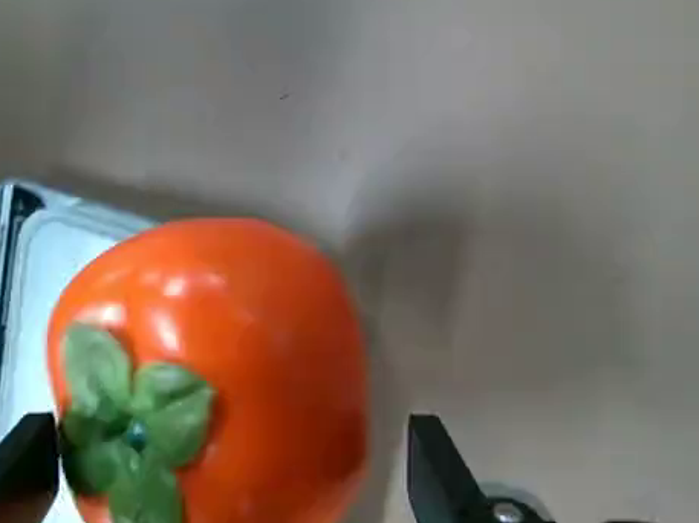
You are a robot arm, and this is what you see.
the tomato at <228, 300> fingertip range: 4 centimetres
